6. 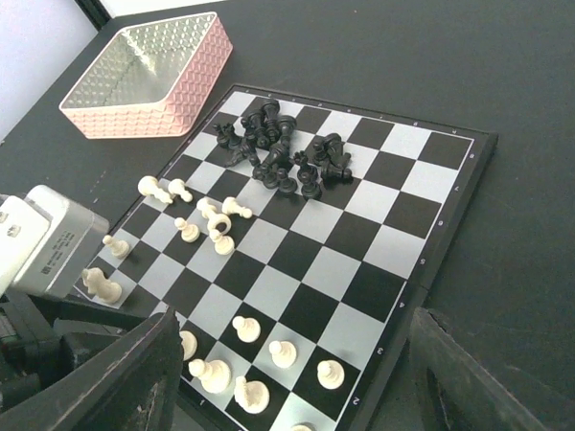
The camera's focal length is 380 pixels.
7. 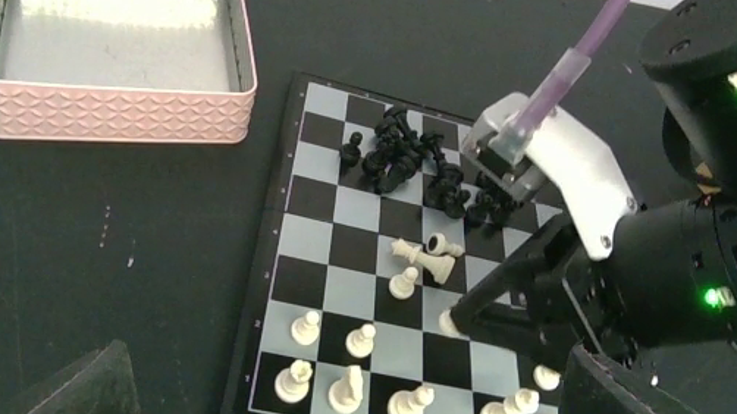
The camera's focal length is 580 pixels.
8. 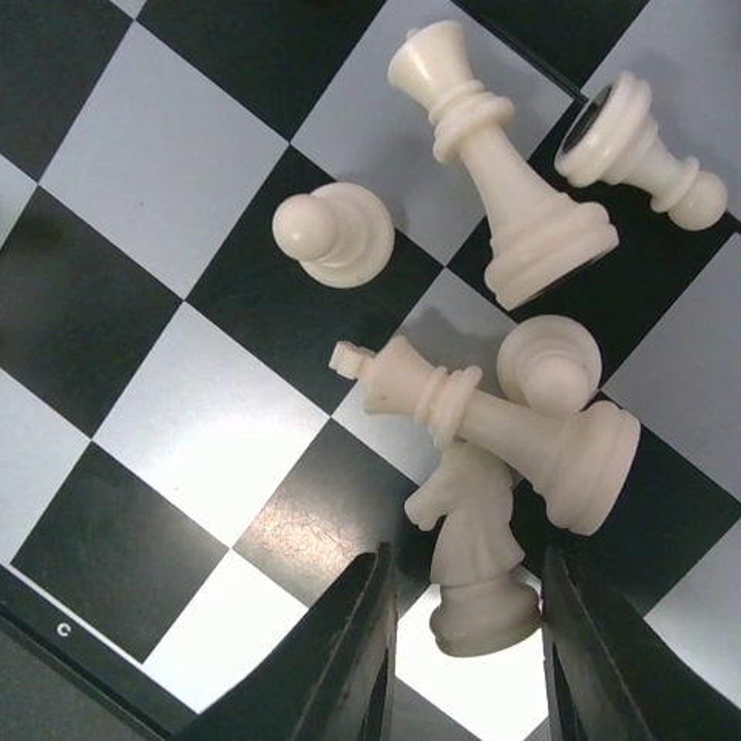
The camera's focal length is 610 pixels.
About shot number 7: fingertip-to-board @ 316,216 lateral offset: 2.5 centimetres to the left
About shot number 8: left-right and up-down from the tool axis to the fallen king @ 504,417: 0.5 centimetres to the right, then 2.8 centimetres up
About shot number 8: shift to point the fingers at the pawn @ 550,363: 1.0 centimetres to the right, then 3.9 centimetres up
